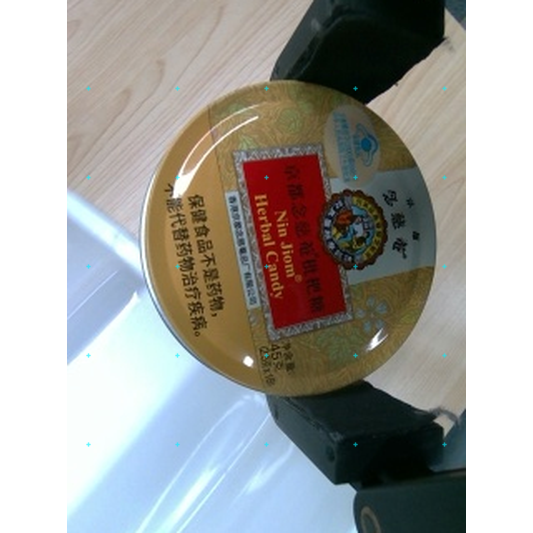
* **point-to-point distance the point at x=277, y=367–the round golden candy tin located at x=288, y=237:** 2.8 cm.
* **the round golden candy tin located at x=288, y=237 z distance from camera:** 7.7 cm.
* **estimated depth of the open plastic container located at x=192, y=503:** 23.5 cm.
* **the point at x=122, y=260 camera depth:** 24.4 cm.
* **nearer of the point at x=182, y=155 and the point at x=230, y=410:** The point at x=182, y=155.
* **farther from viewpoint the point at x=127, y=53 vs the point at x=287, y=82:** The point at x=127, y=53.
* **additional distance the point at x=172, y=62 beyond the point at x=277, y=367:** 18.9 cm.
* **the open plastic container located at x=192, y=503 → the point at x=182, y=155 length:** 24.5 cm.
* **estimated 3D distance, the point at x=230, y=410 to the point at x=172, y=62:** 25.2 cm.
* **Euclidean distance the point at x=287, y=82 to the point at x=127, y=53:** 23.6 cm.
